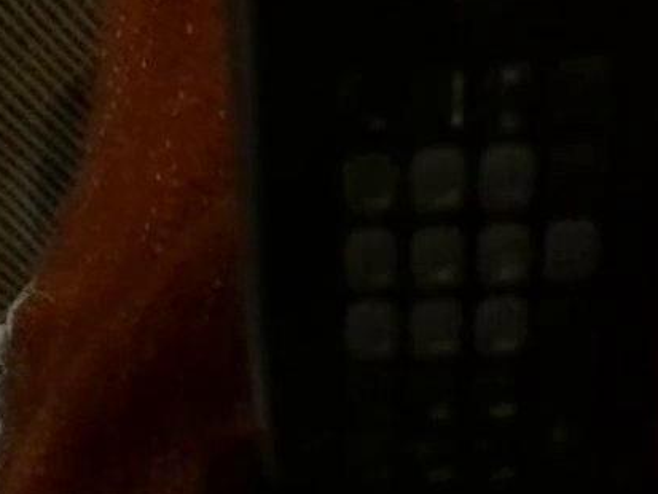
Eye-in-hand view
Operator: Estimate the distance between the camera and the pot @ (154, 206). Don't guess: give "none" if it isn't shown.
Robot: none
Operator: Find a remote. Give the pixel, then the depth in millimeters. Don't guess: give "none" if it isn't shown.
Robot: (466, 268), 128mm
